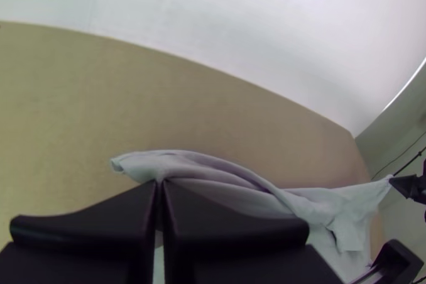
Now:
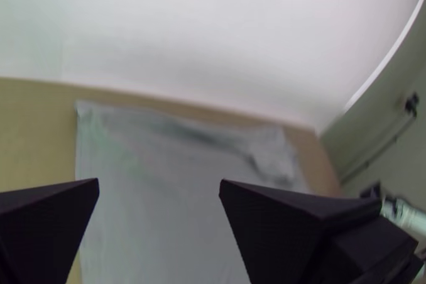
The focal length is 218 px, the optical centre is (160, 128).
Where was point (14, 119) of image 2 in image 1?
[25, 62]
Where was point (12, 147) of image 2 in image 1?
[16, 92]
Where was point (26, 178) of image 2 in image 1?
[26, 129]
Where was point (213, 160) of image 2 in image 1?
[266, 140]
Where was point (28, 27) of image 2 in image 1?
out of view
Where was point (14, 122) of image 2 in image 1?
[25, 65]
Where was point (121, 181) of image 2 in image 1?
[159, 148]
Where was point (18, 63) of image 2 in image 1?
[42, 7]
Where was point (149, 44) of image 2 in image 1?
out of view
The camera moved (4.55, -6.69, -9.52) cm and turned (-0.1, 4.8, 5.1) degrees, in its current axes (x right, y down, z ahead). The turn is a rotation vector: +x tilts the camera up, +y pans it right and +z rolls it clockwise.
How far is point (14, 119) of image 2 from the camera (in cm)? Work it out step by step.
Same point in image 1: (25, 62)
Lens distortion: too large to triangulate
Depth by eye: about 36.0 cm
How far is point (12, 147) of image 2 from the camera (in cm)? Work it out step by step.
Same point in image 1: (16, 92)
Lens distortion: too large to triangulate
Depth by eye: about 32.6 cm
